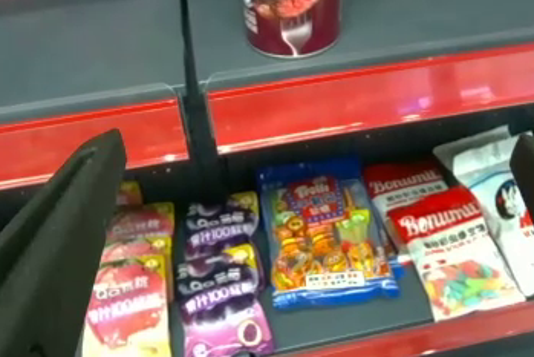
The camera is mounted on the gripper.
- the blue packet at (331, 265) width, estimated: 15.4cm
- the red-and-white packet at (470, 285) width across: 11.1cm
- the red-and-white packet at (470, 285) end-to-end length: 16.4cm
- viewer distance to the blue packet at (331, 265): 65.3cm
